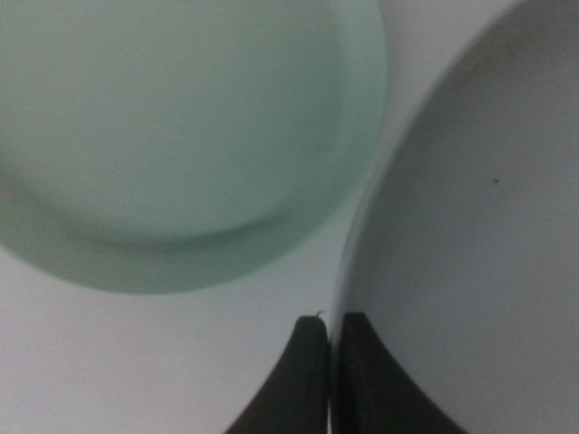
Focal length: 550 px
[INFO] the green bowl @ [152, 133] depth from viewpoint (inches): 10
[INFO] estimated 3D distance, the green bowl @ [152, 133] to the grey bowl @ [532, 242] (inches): 7
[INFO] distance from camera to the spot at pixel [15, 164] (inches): 10
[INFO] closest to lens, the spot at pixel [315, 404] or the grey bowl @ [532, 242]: spot at pixel [315, 404]
